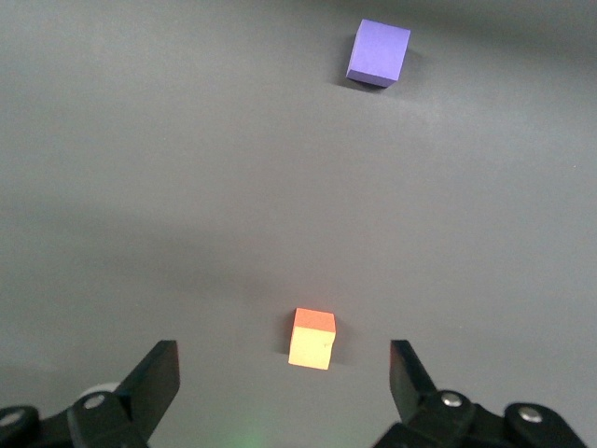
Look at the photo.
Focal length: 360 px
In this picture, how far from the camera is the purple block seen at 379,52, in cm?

44.7

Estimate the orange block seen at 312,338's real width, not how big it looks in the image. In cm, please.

6.1

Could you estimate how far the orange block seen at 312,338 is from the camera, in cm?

51.9

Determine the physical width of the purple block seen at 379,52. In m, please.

0.064

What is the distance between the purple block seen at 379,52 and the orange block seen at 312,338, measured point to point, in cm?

39.3

